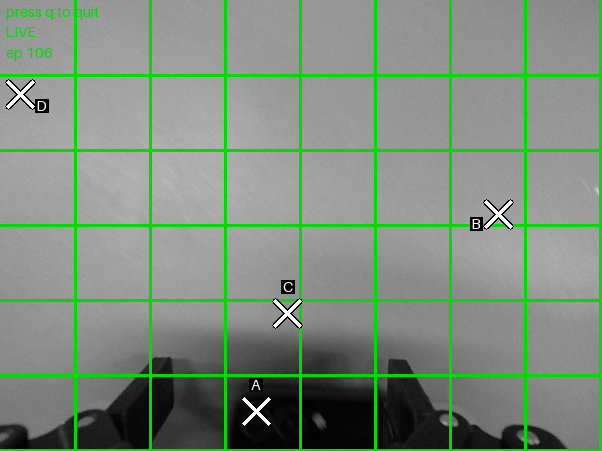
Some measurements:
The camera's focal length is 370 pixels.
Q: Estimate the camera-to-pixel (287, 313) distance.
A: 6.3in.
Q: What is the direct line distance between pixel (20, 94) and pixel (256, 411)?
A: 6.6in.
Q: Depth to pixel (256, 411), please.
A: 5.7in.
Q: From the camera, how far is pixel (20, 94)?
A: 6.2in.
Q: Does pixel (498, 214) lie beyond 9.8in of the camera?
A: No.
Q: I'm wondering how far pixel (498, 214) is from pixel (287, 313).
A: 4.5in.
